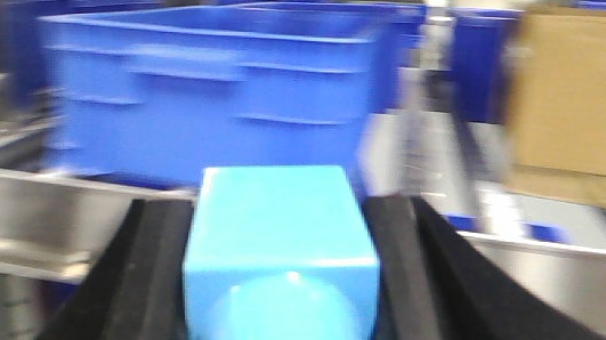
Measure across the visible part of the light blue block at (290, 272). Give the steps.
Actual size: about 3.1 cm
Edges: (184, 272), (379, 272)
Apparent size = 379 - 184 = 195 px
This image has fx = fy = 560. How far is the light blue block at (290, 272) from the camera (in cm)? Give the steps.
Depth = focal length * actual size / apparent size = 560 * 3.1 / 195 = 8.9 cm
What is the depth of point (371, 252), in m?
0.092
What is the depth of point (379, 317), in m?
0.089
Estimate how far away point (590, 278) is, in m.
0.491
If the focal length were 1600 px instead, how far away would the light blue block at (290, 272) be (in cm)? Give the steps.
Depth = focal length * actual size / apparent size = 1600 * 3.1 / 195 = 25.4 cm
